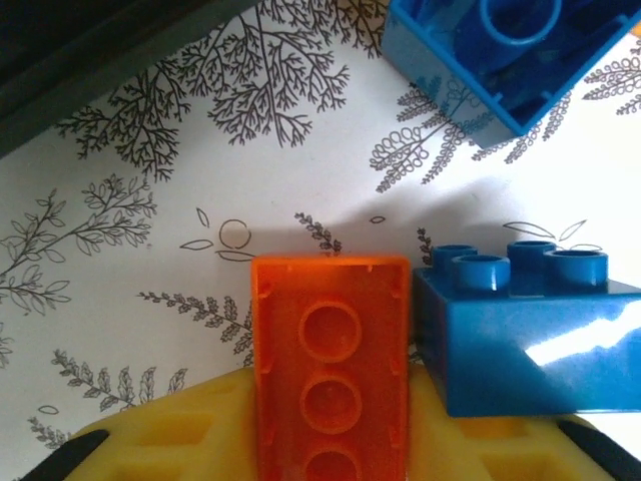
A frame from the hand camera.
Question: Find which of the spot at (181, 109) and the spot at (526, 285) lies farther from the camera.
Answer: The spot at (181, 109).

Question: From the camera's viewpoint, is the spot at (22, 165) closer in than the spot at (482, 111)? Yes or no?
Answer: No.

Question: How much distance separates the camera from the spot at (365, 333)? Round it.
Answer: 3 inches.

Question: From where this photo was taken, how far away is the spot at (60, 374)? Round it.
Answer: 4 inches.

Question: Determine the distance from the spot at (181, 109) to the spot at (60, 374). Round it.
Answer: 3 inches.

